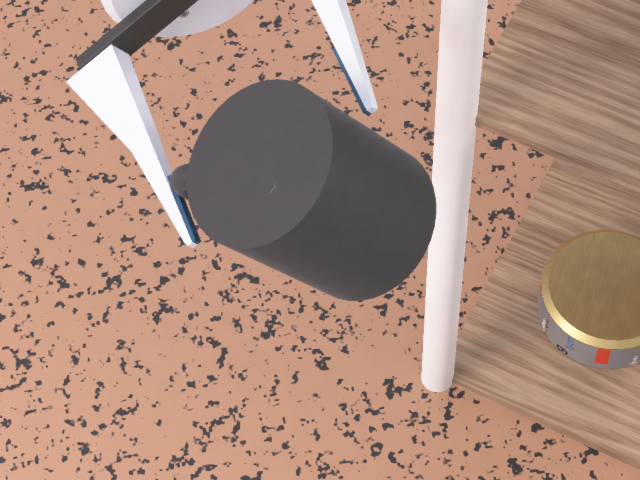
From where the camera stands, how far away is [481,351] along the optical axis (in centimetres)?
101.5

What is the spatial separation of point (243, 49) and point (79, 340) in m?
0.253

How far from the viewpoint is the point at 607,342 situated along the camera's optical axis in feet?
3.208

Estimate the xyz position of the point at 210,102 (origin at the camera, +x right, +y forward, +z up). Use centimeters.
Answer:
(-7.7, 113.0, 9.6)

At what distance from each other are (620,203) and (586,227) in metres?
0.030

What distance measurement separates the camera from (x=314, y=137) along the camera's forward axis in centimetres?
60.5

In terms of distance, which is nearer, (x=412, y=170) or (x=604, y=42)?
(x=412, y=170)

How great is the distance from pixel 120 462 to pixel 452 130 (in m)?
0.346

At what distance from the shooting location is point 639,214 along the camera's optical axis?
1064mm

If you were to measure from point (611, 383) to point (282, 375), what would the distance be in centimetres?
20.5

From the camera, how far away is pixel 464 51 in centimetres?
71.4

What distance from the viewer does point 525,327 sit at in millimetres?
1023

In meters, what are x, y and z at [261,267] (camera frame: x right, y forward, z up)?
(-0.038, 1.059, -0.018)

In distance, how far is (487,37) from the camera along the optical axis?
3.780 feet

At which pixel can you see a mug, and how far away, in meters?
[309, 191], 0.599 meters

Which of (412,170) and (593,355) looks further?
(593,355)

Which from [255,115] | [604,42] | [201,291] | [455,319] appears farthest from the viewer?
[201,291]

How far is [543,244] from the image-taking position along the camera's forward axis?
41.50 inches
